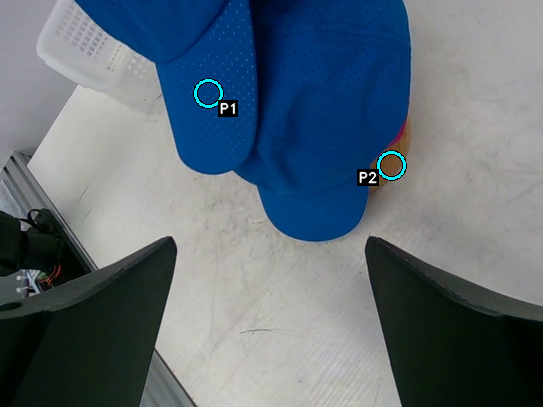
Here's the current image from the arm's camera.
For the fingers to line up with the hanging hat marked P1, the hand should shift 3.5 centimeters to the left.
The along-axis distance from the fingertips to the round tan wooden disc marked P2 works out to 17.9 centimeters.
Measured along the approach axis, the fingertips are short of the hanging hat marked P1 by 8.8 centimeters.
